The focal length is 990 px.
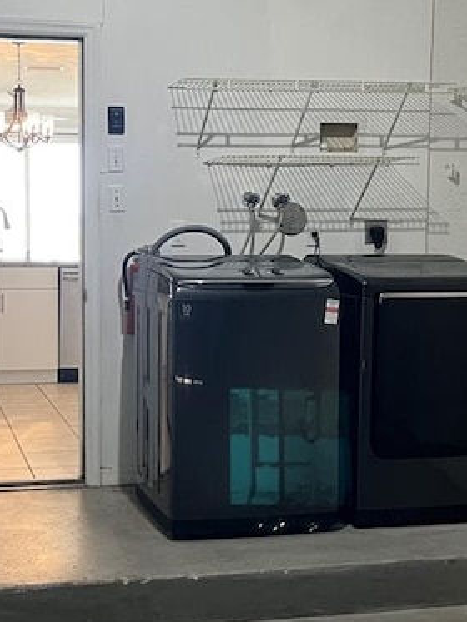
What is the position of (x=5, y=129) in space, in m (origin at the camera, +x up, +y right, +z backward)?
(1.50, -1.88, -8.04)

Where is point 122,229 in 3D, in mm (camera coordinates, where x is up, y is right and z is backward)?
(352, -481, -4236)

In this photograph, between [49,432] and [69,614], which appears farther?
[49,432]

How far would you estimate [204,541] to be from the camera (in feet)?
11.7

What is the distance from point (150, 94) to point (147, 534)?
186cm

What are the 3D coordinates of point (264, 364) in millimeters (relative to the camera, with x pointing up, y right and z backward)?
(-195, 109, -3599)

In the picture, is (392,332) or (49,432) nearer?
(392,332)

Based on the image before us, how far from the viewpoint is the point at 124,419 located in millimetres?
4288

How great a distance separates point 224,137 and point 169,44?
0.46m

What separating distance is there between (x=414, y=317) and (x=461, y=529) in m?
0.83

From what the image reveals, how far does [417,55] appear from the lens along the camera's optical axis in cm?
456

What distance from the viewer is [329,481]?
12.2 feet

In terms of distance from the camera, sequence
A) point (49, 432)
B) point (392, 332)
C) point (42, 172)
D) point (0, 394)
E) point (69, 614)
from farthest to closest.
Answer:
1. point (42, 172)
2. point (0, 394)
3. point (49, 432)
4. point (392, 332)
5. point (69, 614)

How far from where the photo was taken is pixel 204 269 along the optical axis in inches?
145

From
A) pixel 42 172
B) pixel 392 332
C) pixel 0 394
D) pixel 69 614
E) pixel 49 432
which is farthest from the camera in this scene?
pixel 42 172

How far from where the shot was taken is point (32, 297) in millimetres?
7446

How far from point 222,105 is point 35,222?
4.82m

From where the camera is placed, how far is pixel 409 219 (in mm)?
4619

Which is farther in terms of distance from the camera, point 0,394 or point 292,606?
point 0,394

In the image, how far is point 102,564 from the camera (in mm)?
3279

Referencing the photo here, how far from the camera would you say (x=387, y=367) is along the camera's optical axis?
3.73m

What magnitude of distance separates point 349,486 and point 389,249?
1262 millimetres

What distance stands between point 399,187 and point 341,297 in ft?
3.36
